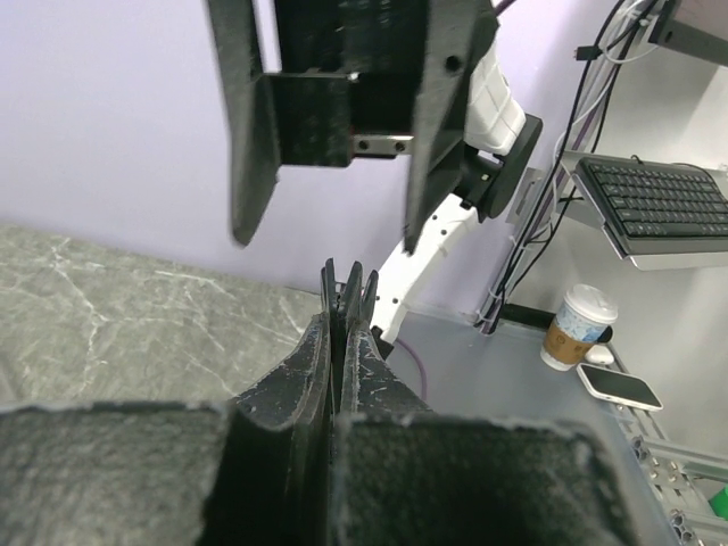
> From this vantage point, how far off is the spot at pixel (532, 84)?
Approximately 675 mm.
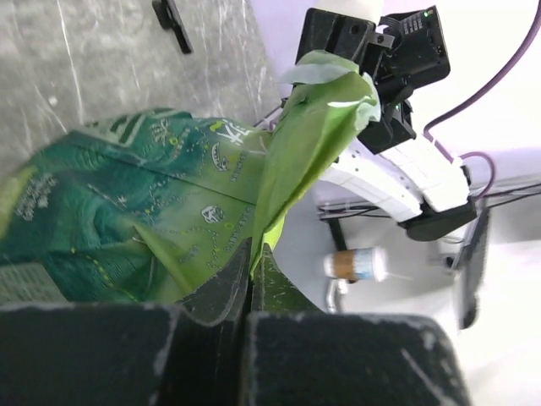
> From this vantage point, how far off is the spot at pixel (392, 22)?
Approximately 323 mm.
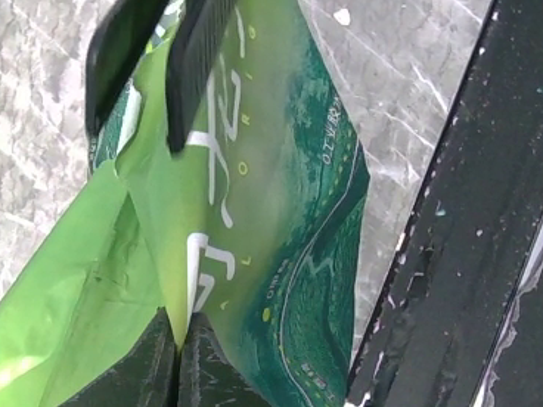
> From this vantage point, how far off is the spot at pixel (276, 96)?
Approximately 177 mm.
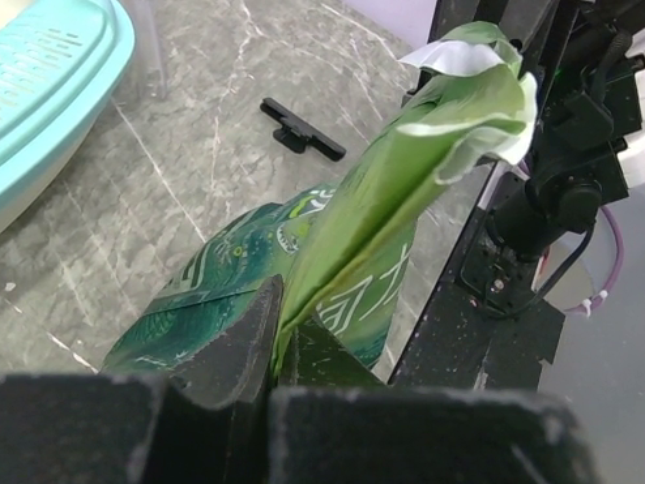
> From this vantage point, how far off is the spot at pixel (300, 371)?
Approximately 83 mm.
